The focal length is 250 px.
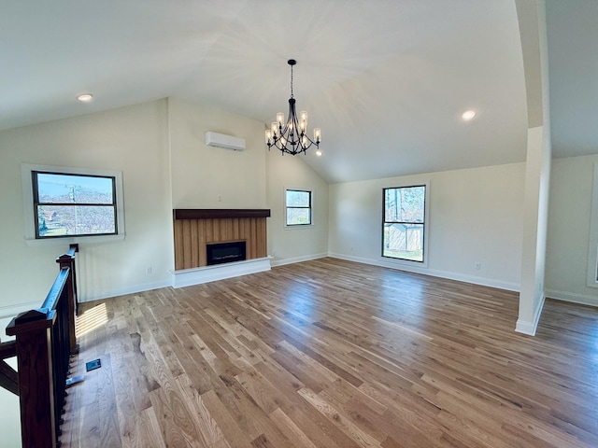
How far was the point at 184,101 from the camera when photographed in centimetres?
469

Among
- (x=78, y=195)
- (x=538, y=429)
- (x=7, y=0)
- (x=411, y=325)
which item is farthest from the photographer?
(x=78, y=195)

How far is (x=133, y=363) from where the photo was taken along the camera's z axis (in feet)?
7.76

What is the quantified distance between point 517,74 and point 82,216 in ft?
20.8

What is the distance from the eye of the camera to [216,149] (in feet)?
16.9

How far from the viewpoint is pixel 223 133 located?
5.23 metres

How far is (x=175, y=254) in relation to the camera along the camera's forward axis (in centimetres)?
470

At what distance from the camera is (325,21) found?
2586 mm

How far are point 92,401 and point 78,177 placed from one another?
3.41m

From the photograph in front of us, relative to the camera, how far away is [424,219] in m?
5.60

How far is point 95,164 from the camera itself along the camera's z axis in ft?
13.1

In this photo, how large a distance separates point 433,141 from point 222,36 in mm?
3817

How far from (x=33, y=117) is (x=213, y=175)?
2563 millimetres

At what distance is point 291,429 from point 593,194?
206 inches

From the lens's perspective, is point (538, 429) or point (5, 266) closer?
point (538, 429)

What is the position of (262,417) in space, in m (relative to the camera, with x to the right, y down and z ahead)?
(-0.26, 1.35, 1.75)

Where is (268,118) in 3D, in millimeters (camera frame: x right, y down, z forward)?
(-668, -2331, 5547)

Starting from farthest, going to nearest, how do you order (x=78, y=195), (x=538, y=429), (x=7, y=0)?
(x=78, y=195) > (x=538, y=429) > (x=7, y=0)

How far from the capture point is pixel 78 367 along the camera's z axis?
233cm

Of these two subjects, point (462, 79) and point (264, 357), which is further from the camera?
point (462, 79)

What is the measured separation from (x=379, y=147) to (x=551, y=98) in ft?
8.51

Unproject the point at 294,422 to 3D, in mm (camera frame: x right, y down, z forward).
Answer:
(-28, 1343, 1707)

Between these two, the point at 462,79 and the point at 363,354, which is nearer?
the point at 363,354
